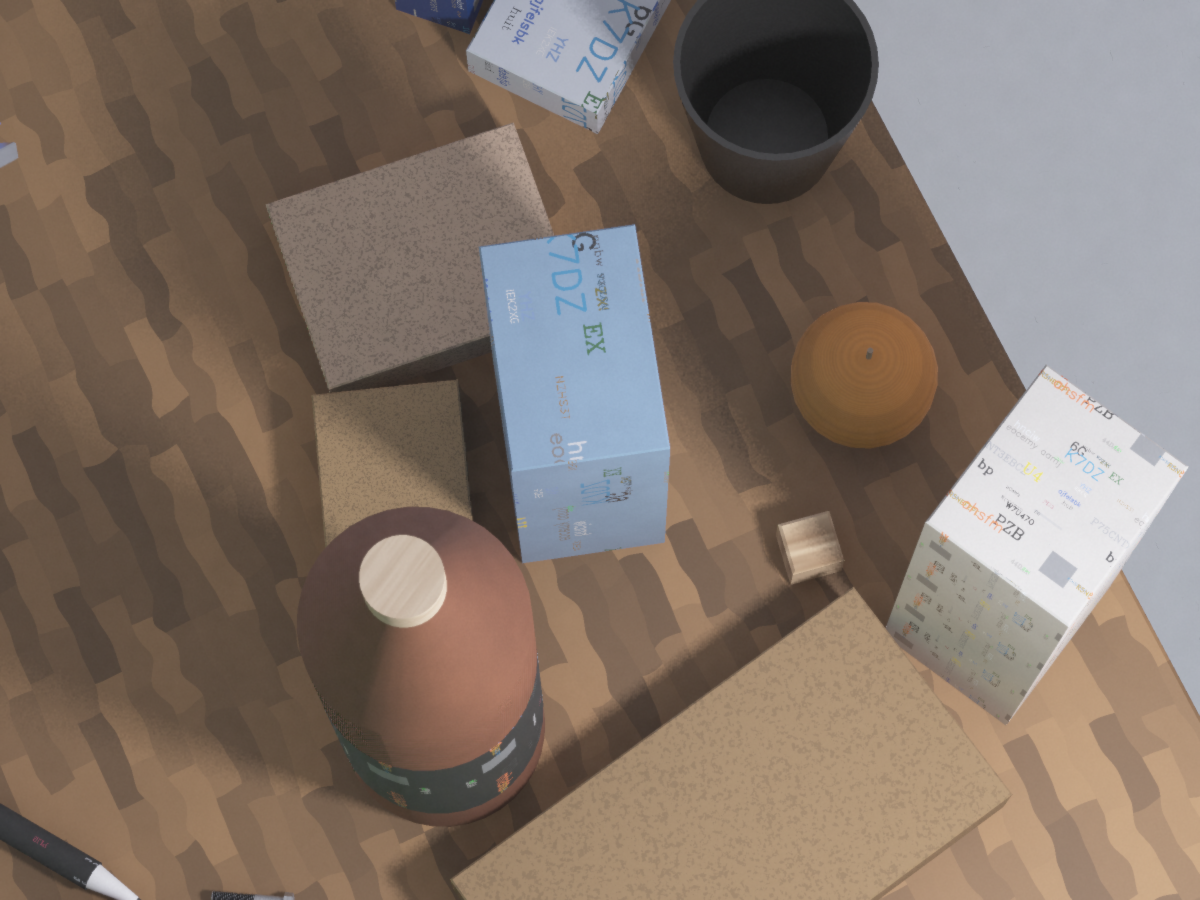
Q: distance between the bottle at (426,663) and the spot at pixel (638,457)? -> Roughly 0.17 m.
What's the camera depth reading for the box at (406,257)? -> Roughly 1.55 m.
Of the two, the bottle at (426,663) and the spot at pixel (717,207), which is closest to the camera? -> The bottle at (426,663).
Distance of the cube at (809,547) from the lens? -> Roughly 1.52 m.
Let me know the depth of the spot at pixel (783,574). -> Roughly 1.54 m.
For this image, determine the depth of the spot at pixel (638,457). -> Roughly 1.39 m.
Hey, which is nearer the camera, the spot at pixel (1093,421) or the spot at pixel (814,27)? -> The spot at pixel (1093,421).
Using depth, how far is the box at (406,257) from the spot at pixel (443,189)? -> Roughly 0.04 m.
